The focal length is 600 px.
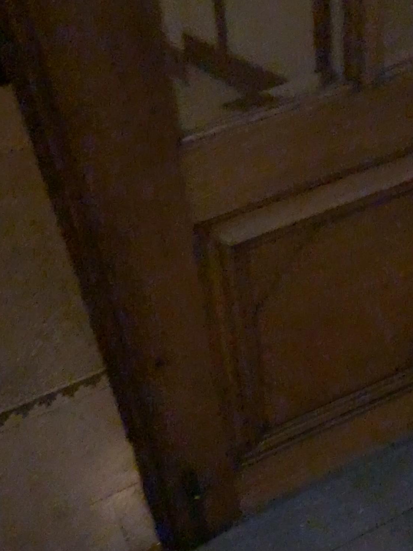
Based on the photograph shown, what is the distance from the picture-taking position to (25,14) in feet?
2.47

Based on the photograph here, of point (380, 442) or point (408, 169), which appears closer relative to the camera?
point (408, 169)

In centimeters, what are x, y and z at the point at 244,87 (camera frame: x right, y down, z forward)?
(26, -128, 403)

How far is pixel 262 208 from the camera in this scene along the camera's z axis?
1.08 meters

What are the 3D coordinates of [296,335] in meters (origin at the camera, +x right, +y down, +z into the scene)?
(0.19, 0.13, 1.30)

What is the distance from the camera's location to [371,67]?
104 centimetres

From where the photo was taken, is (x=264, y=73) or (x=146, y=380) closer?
(x=146, y=380)

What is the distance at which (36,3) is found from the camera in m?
0.75

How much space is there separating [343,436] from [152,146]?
3.28ft

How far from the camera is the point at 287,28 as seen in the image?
3340 mm

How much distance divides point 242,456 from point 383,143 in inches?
31.0

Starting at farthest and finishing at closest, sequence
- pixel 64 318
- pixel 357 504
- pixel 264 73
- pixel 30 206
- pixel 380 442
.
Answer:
1. pixel 264 73
2. pixel 30 206
3. pixel 64 318
4. pixel 380 442
5. pixel 357 504

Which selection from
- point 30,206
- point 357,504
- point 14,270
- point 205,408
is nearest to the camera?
point 205,408

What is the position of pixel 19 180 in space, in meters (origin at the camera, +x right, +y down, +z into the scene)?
(-1.11, -0.56, 3.49)

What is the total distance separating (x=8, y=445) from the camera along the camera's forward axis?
1865mm

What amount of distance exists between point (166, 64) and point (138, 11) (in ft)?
0.30

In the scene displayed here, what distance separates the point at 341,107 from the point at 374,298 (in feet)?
1.60

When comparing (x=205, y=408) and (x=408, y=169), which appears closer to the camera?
(x=408, y=169)

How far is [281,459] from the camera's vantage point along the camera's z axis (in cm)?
150

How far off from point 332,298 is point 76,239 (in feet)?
1.94

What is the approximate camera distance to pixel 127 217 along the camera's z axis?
3.17ft

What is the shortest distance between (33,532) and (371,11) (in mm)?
1492

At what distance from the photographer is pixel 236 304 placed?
1.17 meters
